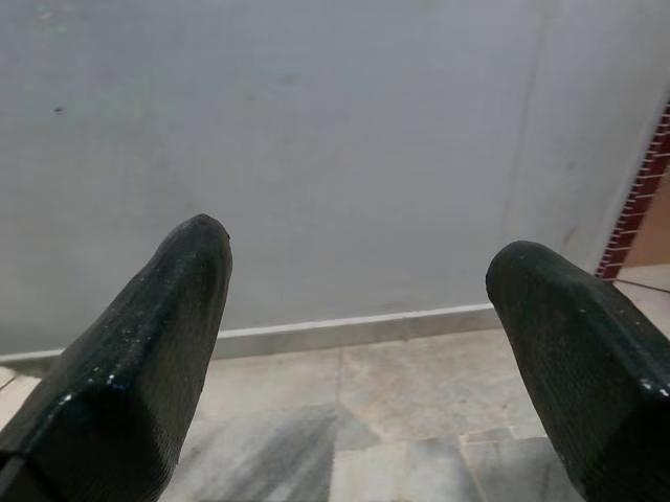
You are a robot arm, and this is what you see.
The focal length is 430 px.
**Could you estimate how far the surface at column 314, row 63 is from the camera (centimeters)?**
The surface at column 314, row 63 sits about 80.0 centimeters away.

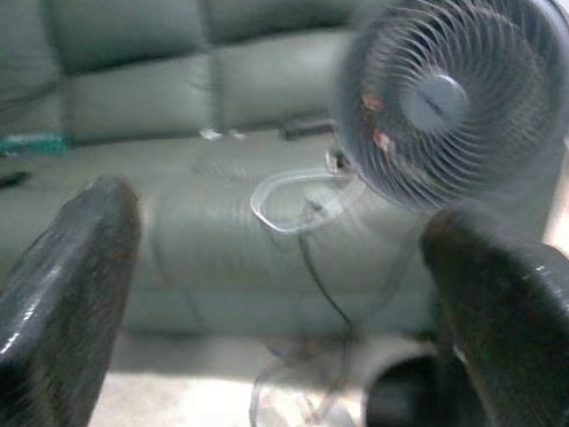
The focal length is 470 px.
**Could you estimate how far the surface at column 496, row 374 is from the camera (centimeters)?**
The surface at column 496, row 374 sits about 7.9 centimeters away.

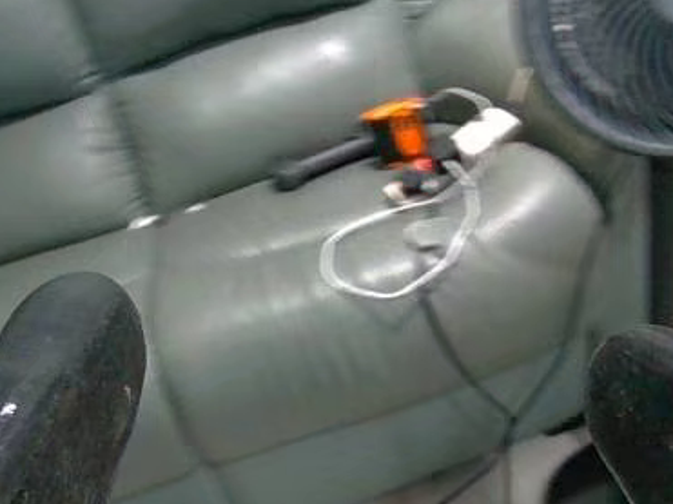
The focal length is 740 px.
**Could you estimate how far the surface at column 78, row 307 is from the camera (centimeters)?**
The surface at column 78, row 307 sits about 8.8 centimeters away.

